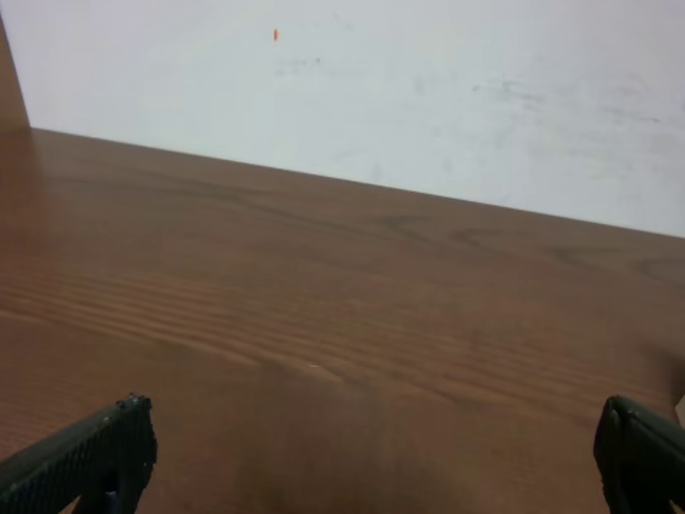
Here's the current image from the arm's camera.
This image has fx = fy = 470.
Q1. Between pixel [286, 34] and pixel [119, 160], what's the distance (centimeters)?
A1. 27.1

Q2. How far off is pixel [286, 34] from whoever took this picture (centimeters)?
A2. 54.9

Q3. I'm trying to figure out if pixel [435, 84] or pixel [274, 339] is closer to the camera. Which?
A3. pixel [274, 339]

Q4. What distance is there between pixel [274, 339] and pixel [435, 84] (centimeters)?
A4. 36.1

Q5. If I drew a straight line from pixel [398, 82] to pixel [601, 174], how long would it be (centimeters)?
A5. 27.7

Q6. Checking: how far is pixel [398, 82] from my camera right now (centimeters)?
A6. 55.0

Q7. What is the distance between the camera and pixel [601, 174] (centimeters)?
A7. 55.8

